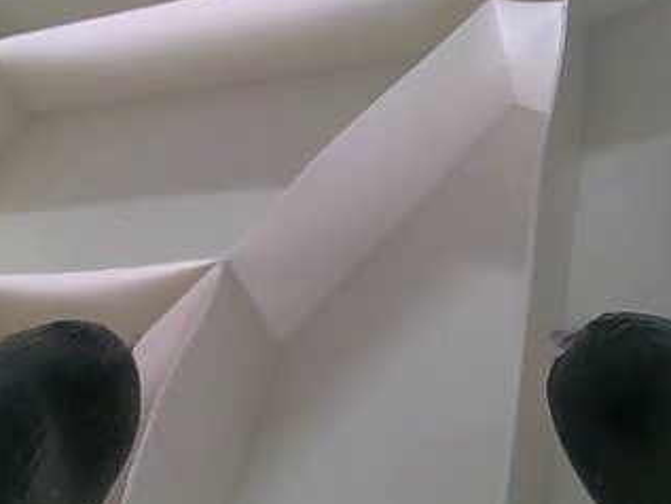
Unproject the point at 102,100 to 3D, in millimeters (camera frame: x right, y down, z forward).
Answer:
(-76, -49, 280)

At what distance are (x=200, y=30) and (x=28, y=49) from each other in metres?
0.06

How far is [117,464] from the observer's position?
0.320ft

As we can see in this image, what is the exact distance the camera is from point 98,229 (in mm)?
236

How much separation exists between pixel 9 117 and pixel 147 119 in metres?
0.06

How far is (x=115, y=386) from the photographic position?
9.3 cm

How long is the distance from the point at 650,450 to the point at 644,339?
11mm

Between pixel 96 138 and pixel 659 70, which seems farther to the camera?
pixel 96 138

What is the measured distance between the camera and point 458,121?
204 millimetres

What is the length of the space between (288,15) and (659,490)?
7.30 inches

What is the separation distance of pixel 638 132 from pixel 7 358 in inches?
5.62

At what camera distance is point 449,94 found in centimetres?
20.2

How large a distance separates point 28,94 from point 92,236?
79 mm

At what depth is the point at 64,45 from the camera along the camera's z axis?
0.27 metres

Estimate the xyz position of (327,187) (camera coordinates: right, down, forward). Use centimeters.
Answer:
(-0.2, -1.4, 18.7)

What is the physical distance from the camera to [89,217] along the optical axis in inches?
9.52

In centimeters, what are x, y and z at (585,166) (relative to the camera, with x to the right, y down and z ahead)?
(5.1, -1.7, 18.2)

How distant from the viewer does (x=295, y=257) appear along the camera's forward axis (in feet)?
0.61

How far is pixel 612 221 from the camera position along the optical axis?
0.17 metres

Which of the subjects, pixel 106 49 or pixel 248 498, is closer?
pixel 248 498

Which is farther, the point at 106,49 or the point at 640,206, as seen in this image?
the point at 106,49
